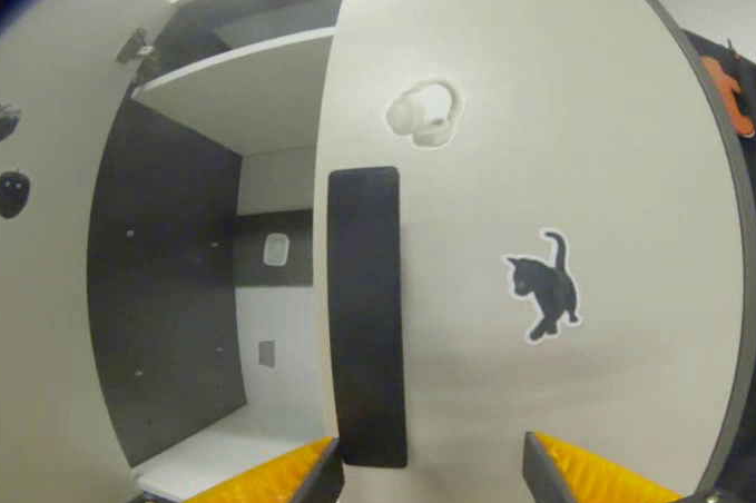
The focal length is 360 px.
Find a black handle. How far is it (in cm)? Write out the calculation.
Pixel: (369, 318)
Edges: (329, 319), (402, 317)
Size in the image = sqrt((402 - 329)^2 + (319 - 317)^2) = 73 px
Real size: about 2.8 cm
Depth = focal length * real size / size in the image = 360 * 2.8 / 73 = 13.8 cm
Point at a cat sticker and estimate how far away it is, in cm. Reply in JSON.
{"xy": [547, 298], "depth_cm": 16.4}
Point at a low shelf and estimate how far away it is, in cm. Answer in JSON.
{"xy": [223, 452], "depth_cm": 31.6}
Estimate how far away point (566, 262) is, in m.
0.16
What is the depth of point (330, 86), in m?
0.16
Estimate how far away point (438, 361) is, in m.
0.17
